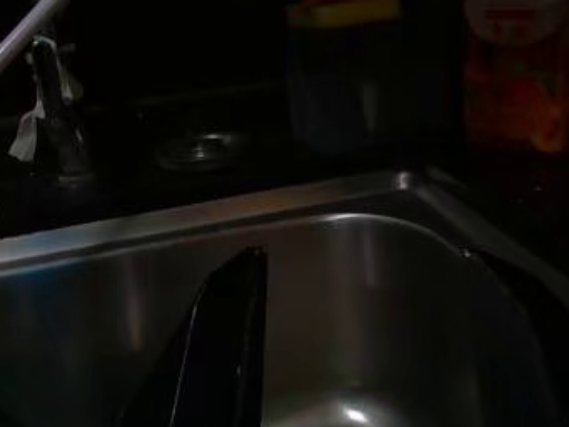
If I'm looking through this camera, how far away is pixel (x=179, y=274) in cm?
47.5
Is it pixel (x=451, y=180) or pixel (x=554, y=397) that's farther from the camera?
pixel (x=451, y=180)
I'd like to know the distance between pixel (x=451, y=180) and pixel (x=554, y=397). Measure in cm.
40.0
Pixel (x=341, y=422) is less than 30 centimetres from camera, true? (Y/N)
N
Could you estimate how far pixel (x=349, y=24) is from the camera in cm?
49.2
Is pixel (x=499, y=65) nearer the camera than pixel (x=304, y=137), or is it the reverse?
pixel (x=499, y=65)
